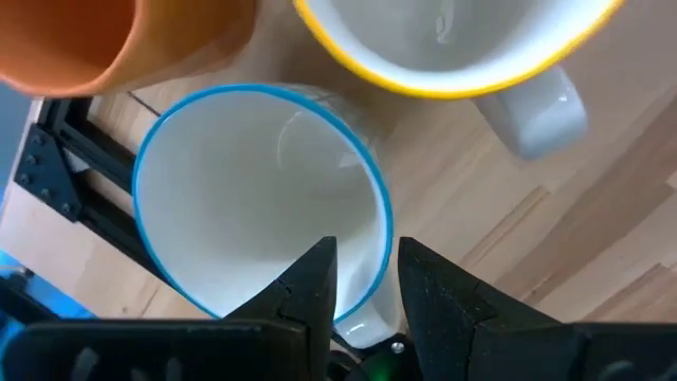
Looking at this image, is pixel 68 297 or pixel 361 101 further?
pixel 68 297

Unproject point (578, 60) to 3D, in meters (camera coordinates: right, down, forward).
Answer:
(0.142, -0.079, 0.203)

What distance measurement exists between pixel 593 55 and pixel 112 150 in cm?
33.8

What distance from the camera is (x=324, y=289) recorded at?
0.238 feet

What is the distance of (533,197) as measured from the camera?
23.3 centimetres

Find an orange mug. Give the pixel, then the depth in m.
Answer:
[101,43], 0.161 m

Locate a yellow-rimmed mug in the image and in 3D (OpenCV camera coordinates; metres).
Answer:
(444, 48), at (0.054, -0.075, 0.176)

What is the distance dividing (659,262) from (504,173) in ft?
0.407

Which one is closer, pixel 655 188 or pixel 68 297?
pixel 655 188

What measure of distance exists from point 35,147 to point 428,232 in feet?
1.021

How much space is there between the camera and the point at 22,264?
1.128 feet

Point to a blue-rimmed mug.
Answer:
[255, 191]

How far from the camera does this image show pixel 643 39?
7.63 inches

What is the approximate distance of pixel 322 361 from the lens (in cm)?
7.2

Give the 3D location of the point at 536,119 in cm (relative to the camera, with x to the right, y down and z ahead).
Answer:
(5.3, -2.0, 9.1)

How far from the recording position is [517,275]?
253 millimetres

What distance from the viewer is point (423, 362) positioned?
83 mm

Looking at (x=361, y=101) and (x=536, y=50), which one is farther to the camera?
(x=361, y=101)

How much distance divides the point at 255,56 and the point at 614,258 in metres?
0.286

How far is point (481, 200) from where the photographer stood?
0.240 metres
